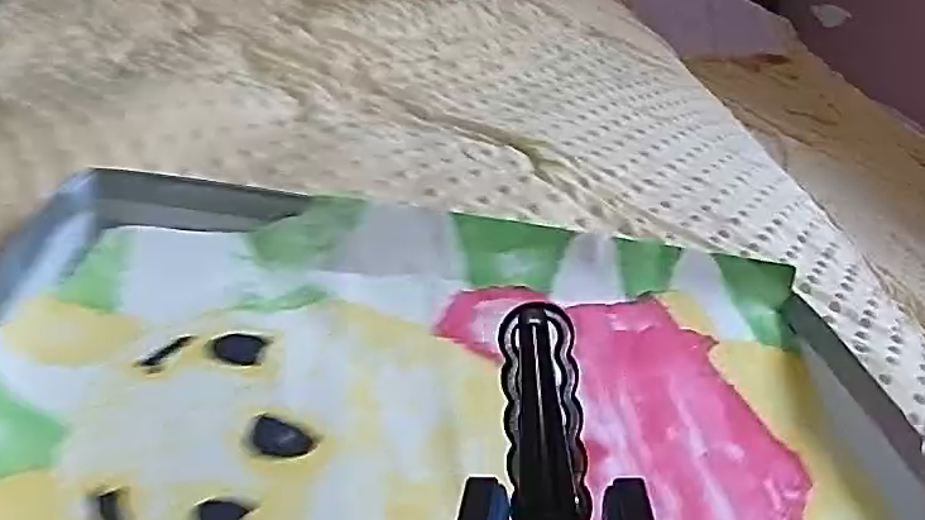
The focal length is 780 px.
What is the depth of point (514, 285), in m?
0.344
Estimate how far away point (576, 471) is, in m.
0.126
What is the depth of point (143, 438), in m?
0.216
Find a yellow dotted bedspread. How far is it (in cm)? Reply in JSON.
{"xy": [263, 57], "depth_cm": 52.7}
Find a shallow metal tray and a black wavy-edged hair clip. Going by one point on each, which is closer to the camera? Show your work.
Shallow metal tray: at (864, 419), depth ≈ 33.3 cm
Black wavy-edged hair clip: at (544, 437), depth ≈ 12.8 cm
Depths: 12.8 < 33.3
Closer to the camera: black wavy-edged hair clip
